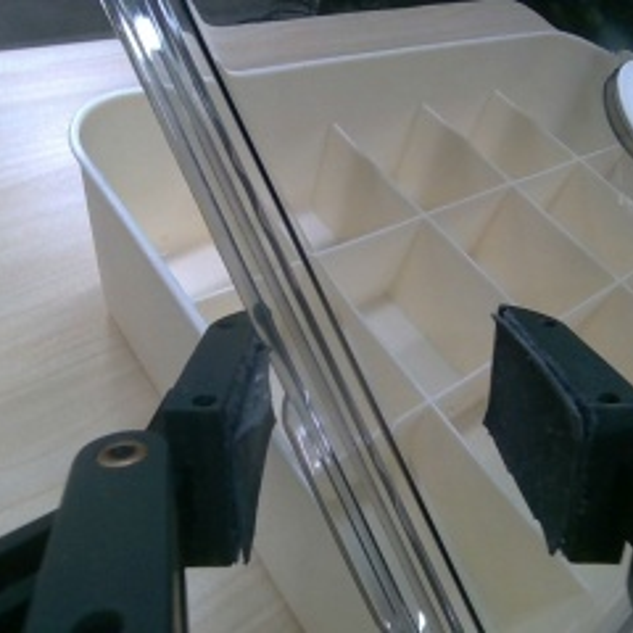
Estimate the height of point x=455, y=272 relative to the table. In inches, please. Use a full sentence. Relative to the table, the height of point x=455, y=272 is 1.7 inches.
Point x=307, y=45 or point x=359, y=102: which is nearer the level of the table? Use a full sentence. Of point x=307, y=45 and point x=359, y=102, point x=307, y=45 is lower.
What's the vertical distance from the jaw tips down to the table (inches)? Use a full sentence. The tool tip's height over the table is 4.0 inches.
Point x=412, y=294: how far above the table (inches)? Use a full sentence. Measured up from the table, point x=412, y=294 is at 0.7 inches.
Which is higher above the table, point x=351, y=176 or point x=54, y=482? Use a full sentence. The one that's higher is point x=351, y=176.
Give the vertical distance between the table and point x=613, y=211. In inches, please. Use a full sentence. Relative to the table, the height of point x=613, y=211 is 1.6 inches.
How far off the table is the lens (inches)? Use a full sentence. The camera is 7.4 inches above the table.
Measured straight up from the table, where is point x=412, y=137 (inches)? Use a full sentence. Relative to the table, the height of point x=412, y=137 is 1.3 inches.
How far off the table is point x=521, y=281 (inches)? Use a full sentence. Point x=521, y=281 is 0.8 inches above the table.
